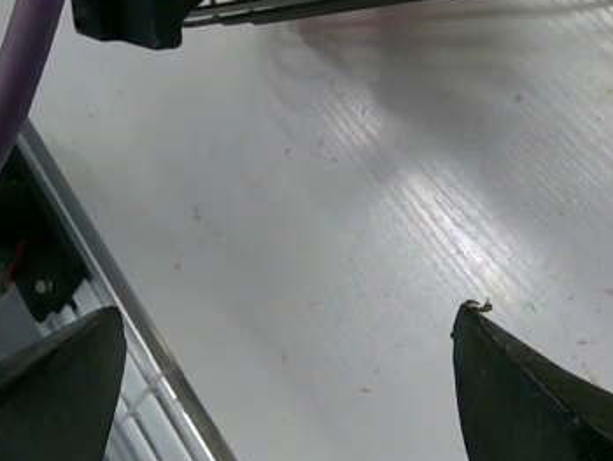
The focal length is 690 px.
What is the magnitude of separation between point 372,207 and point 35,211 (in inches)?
11.69

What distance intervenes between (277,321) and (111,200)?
0.174 metres

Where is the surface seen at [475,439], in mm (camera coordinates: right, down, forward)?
(31, 38, 126)

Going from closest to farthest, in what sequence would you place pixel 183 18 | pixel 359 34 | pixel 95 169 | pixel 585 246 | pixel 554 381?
pixel 554 381 → pixel 183 18 → pixel 585 246 → pixel 359 34 → pixel 95 169

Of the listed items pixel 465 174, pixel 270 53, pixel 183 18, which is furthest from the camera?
pixel 270 53

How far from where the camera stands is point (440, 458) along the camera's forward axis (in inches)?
14.43

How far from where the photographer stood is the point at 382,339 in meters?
0.386

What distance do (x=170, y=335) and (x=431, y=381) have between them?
0.196 m

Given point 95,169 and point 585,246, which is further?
point 95,169

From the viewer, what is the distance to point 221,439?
1.489ft

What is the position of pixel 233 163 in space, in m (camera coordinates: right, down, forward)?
(-0.047, -0.043, 0.448)

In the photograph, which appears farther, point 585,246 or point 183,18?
point 585,246

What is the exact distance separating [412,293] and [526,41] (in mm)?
142

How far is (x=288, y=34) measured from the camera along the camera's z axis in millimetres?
423

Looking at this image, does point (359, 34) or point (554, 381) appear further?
point (359, 34)

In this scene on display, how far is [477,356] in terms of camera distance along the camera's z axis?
126mm

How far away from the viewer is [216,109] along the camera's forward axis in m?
0.456

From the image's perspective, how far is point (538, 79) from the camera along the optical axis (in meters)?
0.338

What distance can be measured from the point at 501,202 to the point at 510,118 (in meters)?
0.042

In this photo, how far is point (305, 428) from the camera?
0.416m

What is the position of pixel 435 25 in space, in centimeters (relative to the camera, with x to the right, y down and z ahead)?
(6.9, -10.9, 36.8)

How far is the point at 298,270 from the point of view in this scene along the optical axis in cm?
41.9

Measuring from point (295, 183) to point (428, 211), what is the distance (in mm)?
90
